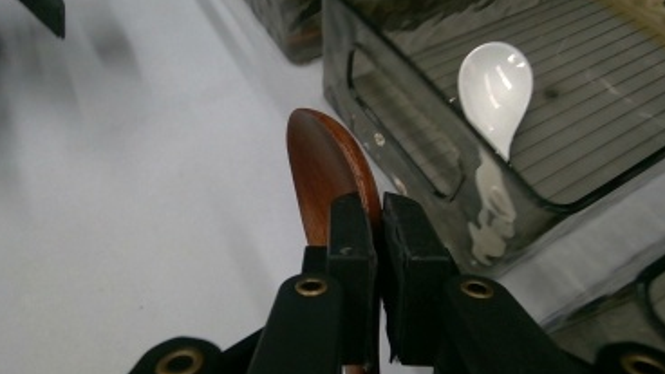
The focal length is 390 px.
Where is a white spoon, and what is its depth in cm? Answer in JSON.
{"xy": [496, 71], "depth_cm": 23.5}
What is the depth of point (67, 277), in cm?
18.5
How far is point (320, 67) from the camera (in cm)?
26.1
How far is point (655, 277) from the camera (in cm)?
10.7
